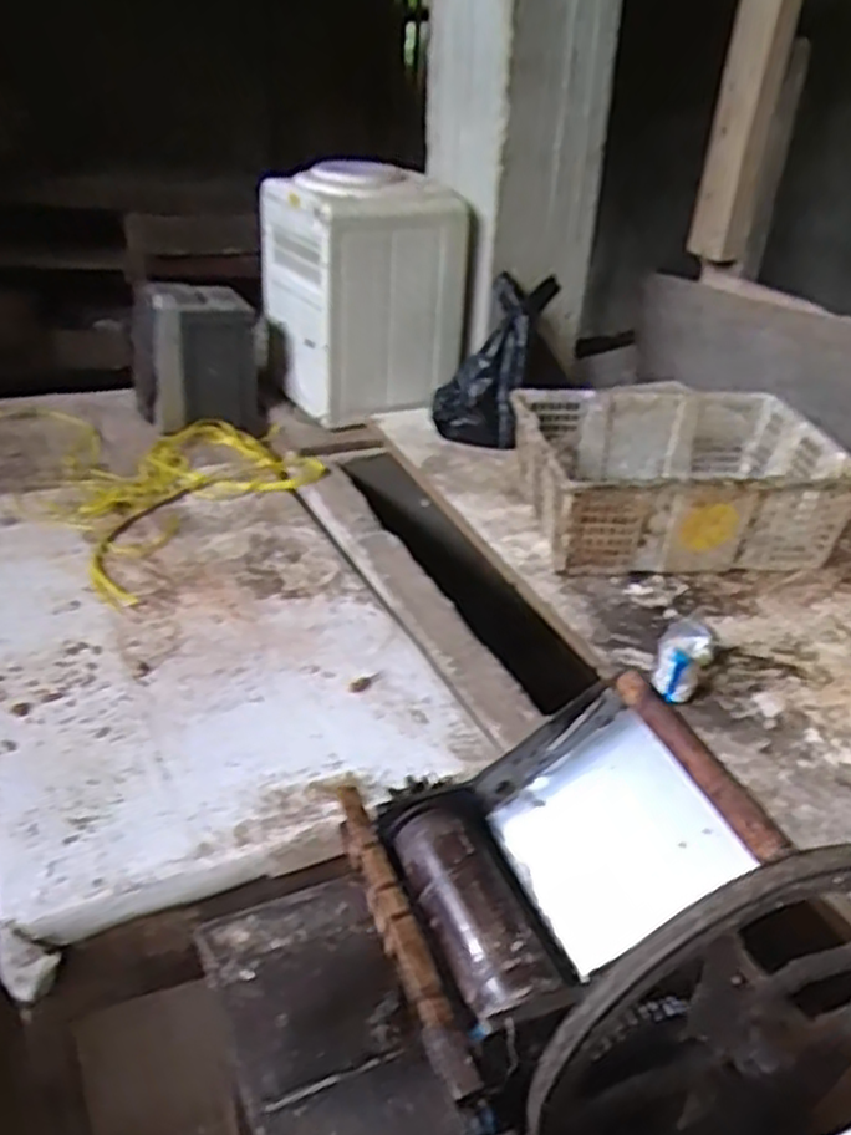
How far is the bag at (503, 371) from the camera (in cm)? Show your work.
Edges: (509, 272), (459, 443)
Real size ≈ 33.6 cm
Size in the image = √((509 − 459)² + (443 − 272)²) = 178 px
Focal length ≈ 890 px
Depth = focal length × real size / size in the image = 890 × 33.6 / 178 = 168.0 cm
